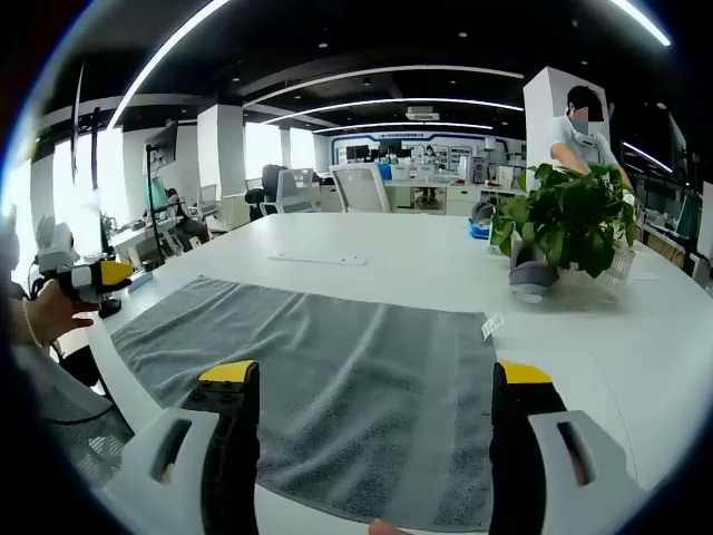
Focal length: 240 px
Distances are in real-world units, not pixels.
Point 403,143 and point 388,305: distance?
Around 643.7 cm.

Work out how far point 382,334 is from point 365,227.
Around 62.0 cm.

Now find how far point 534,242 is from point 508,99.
Around 541.0 cm.

